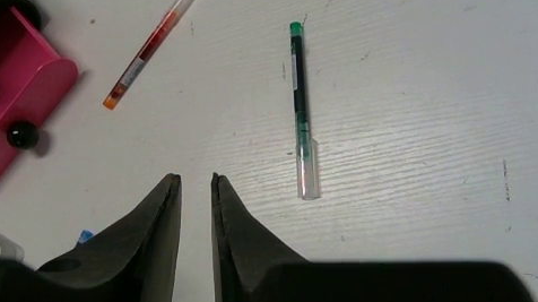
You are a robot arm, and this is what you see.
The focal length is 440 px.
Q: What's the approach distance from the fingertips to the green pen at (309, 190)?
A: Around 3.7 in.
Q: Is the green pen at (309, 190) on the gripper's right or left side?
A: Right.
